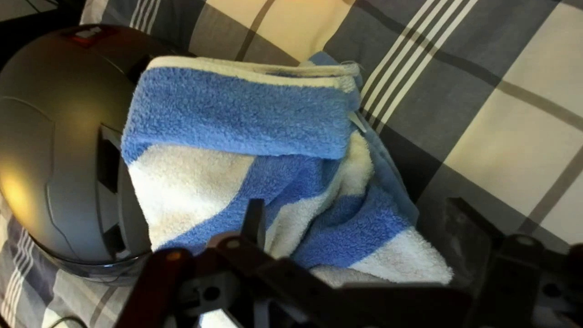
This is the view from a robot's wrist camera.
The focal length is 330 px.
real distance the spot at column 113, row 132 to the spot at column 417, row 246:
0.251 meters
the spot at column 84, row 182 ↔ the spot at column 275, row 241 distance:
0.163 meters
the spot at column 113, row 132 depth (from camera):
0.266 meters
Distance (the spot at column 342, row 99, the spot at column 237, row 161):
0.090 meters
